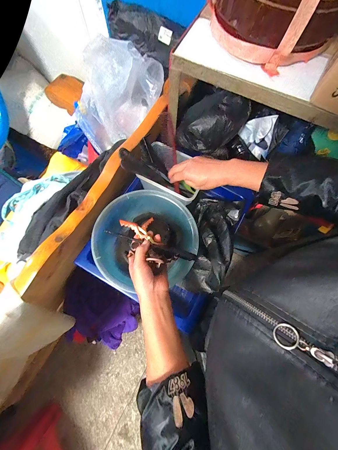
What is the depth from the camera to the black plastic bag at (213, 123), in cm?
50.6
